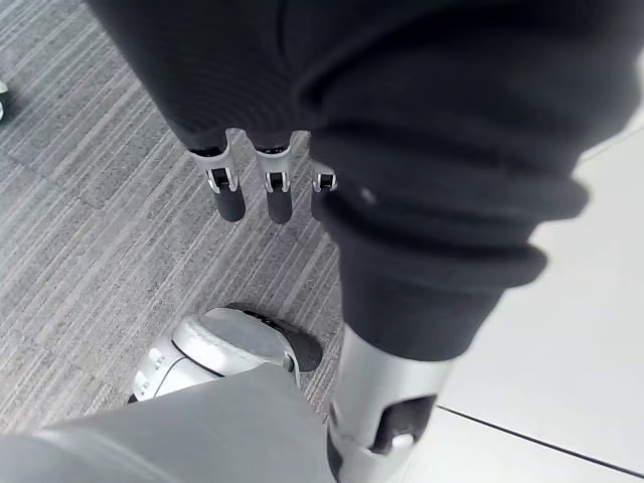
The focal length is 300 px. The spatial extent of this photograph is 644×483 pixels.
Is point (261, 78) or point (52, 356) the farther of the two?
point (52, 356)

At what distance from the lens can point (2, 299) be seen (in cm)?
47.2

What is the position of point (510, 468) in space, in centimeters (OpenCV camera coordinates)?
(17.4, 21.1, 29.1)

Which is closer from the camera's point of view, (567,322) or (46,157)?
(567,322)

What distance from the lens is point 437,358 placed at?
0.212 feet

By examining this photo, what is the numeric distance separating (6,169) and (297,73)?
0.70 meters

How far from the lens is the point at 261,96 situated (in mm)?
72

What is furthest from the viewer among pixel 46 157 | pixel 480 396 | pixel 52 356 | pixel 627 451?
pixel 46 157

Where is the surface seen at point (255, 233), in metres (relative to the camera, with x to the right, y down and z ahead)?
(-0.137, -0.029, 0.553)

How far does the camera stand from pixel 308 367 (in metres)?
0.51

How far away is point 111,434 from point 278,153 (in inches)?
5.56

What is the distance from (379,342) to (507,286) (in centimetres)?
3.1

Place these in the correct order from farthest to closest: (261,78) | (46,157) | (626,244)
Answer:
(46,157), (626,244), (261,78)

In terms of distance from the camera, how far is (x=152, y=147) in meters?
0.55

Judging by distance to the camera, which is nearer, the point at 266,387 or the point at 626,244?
the point at 266,387

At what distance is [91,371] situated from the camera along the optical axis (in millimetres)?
473

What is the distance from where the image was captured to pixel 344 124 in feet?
0.20

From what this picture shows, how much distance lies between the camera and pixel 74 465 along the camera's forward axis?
9.7 centimetres

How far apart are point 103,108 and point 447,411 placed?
29.87 inches

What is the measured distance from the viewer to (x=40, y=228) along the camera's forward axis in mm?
498

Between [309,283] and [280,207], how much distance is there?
342 millimetres

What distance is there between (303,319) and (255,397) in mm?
340

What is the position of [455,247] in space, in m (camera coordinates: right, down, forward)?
(0.023, 0.000, 0.056)
